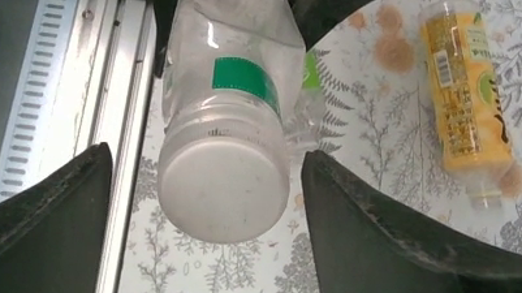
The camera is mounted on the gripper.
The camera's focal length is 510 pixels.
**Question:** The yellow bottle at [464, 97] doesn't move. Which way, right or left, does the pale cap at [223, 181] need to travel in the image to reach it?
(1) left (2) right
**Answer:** 2

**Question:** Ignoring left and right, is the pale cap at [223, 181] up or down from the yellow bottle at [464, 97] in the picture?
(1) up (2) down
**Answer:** 2

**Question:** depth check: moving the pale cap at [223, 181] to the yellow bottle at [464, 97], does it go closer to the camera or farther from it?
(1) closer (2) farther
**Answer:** 2

